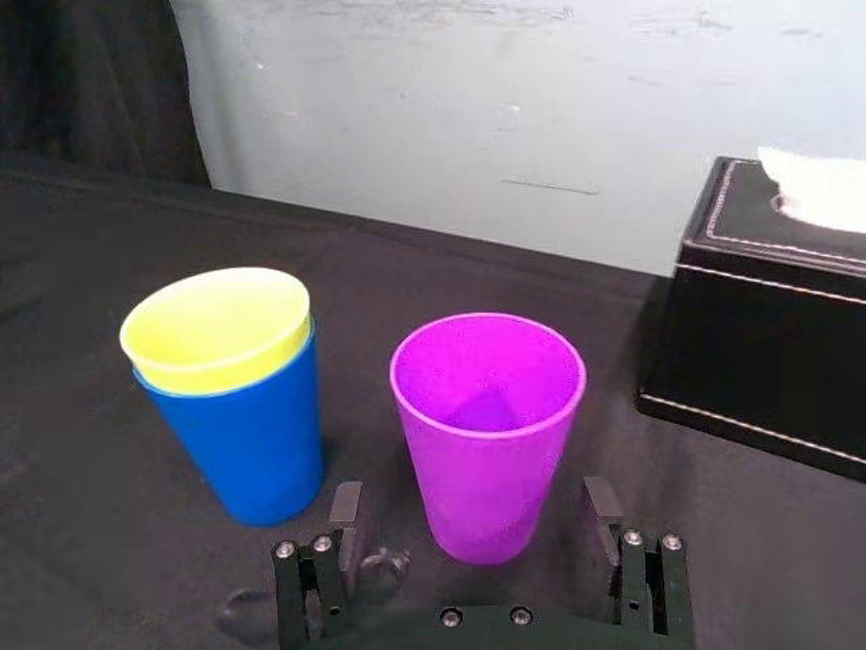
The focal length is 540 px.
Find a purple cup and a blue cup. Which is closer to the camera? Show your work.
Purple cup: at (489, 386), depth ≈ 21.6 cm
Blue cup: at (251, 436), depth ≈ 18.3 cm
Comparison: 18.3 < 21.6
Closer: blue cup
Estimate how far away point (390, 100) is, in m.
0.701
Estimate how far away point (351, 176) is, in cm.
80.0
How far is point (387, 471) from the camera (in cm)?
24.5
